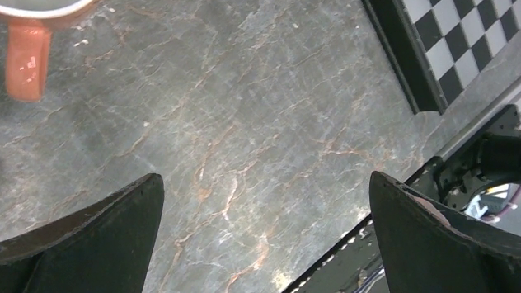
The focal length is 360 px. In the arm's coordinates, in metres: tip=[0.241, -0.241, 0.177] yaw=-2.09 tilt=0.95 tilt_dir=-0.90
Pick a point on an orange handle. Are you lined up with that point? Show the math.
Orange handle: at (29, 37)
Spot straight below the gripper: (174, 154)
Offset right in the picture ≈ -0.092 m
Offset up in the picture ≈ 0.067 m
Picture right, in the arm's axes = (cos(yaw), sin(yaw)) = (cos(-2.09), sin(-2.09)) = (-0.496, -0.868)
Picture up, in the arm's axes = (-sin(yaw), cos(yaw)) = (0.868, -0.496)
Move = offset right * picture right + offset up * picture up = -0.092 * (-0.496, -0.868) + 0.067 * (0.868, -0.496) = (0.104, 0.047) m
Goal = tip + move = (0.241, -0.241) + (0.104, 0.047) = (0.345, -0.194) m
Distance to move = sqrt(0.104^2 + 0.047^2) = 0.114 m
Lined up (within 0.02 m)? 0.114 >= 0.02, so no
